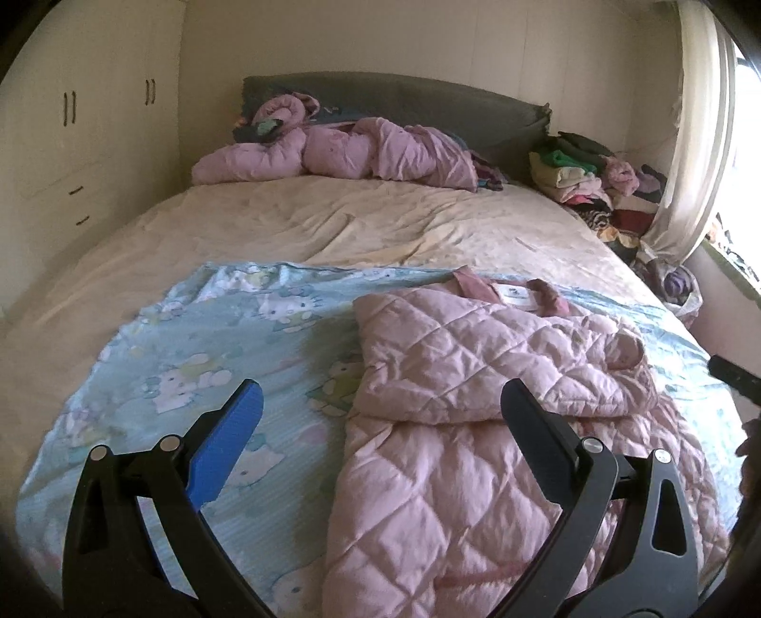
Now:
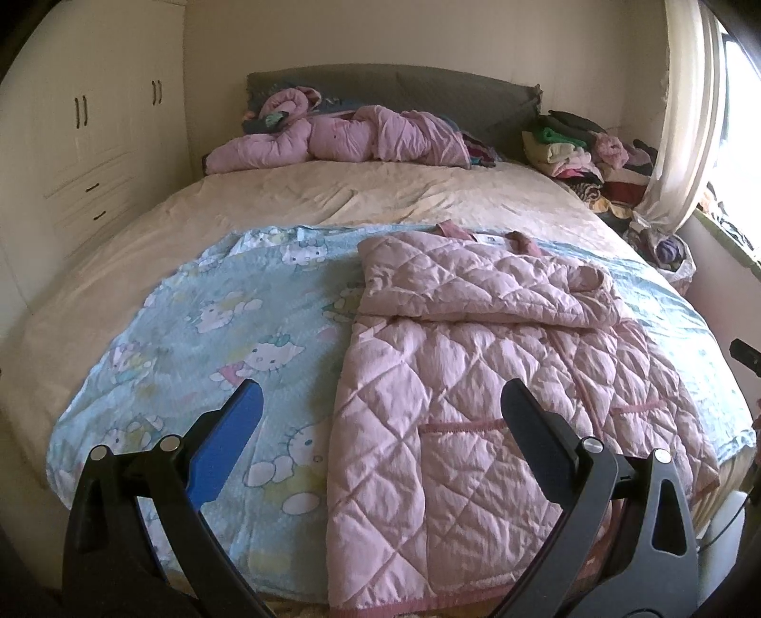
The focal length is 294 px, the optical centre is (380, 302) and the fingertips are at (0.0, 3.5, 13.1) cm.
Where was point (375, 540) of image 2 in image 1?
out of view
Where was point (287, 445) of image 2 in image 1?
[270, 591]
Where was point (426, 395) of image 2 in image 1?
[444, 539]
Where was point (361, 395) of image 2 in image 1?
[361, 546]
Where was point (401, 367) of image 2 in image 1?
[413, 504]
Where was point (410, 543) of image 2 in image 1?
out of view
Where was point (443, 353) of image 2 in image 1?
[466, 481]
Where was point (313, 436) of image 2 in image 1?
[301, 583]
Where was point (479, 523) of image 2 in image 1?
out of view
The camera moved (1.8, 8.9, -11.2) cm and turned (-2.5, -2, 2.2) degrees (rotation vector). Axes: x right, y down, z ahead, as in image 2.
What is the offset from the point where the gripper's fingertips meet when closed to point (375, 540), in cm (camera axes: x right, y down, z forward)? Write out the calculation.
In image 1: out of view, so can't triangulate
Estimated depth ≈ 18.2 cm
Right of the camera ≈ -0.4 cm
Down from the camera ≈ 19.5 cm
Offset = (right, down, depth) - fingertips = (-0.4, 19.5, 18.2) - (0.0, 3.5, 13.1) = (-0.4, 16.0, 5.1) cm
Between the fingers? no
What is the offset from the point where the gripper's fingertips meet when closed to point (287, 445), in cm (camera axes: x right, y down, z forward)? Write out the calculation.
In image 1: (270, 591)
Lens distortion: too large to triangulate
Estimated depth ≈ 26.5 cm
Right of the camera ≈ -9.5 cm
Down from the camera ≈ 14.7 cm
Offset = (right, down, depth) - fingertips = (-9.5, 14.7, 26.5) - (0.0, 3.5, 13.1) = (-9.5, 11.2, 13.4) cm
Between the fingers? no
